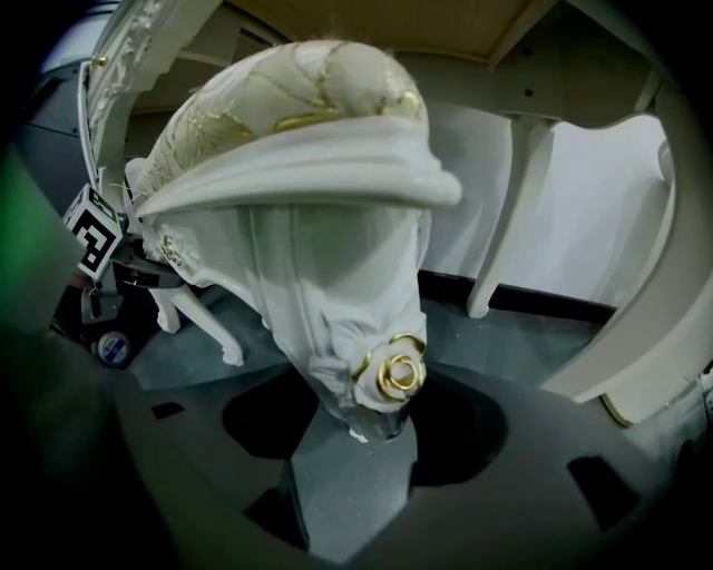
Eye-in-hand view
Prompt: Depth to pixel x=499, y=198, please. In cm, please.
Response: ~31.4 centimetres.

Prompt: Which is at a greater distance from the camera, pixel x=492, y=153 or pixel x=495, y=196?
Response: Pixel x=495, y=196.

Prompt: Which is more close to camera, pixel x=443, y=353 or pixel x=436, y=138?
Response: Pixel x=436, y=138.

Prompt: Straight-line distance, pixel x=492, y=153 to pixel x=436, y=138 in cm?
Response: ~13.3 centimetres.

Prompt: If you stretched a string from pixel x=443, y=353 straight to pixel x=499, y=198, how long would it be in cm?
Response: ~41.3 centimetres.

